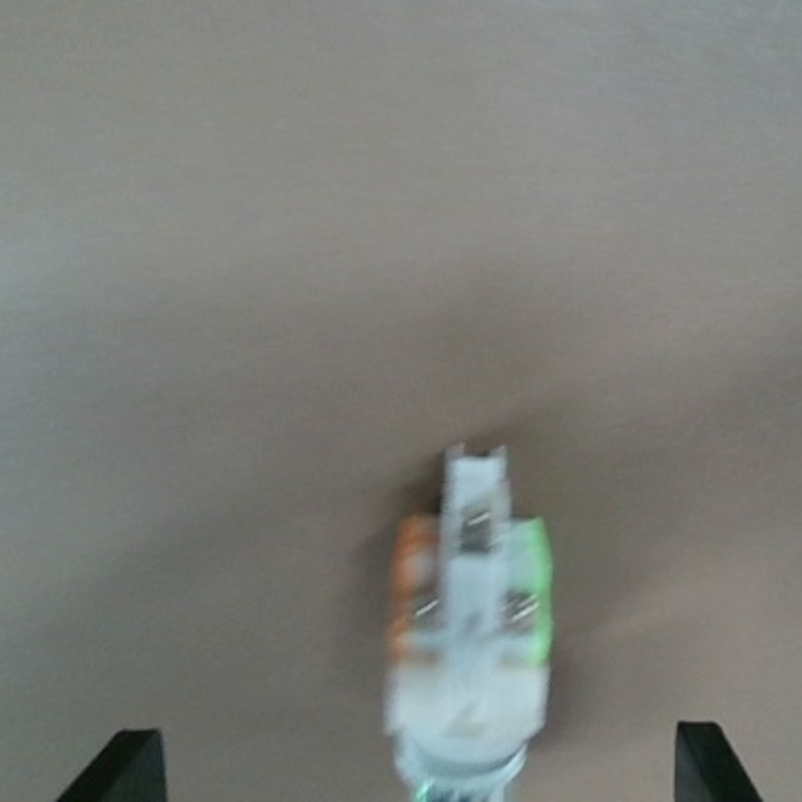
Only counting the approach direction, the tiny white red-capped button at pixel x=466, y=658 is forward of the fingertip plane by 0.7 cm.
